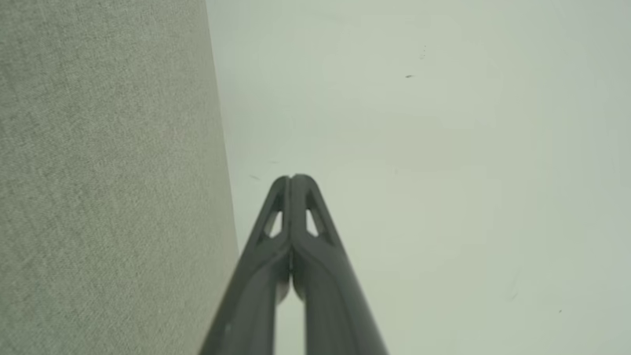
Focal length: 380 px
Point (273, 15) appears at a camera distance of 499 mm.
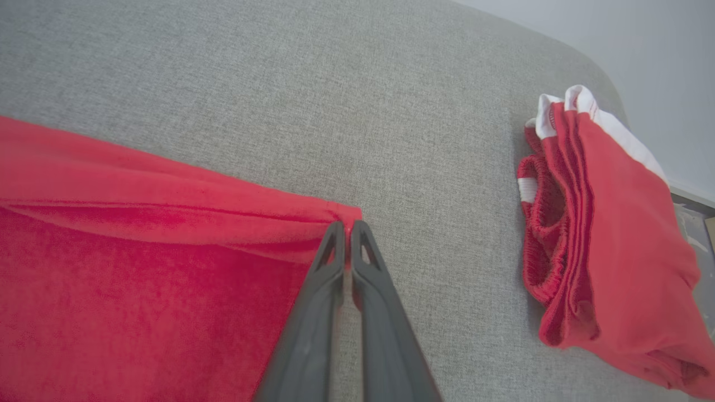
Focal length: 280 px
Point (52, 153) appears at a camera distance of 126 mm.
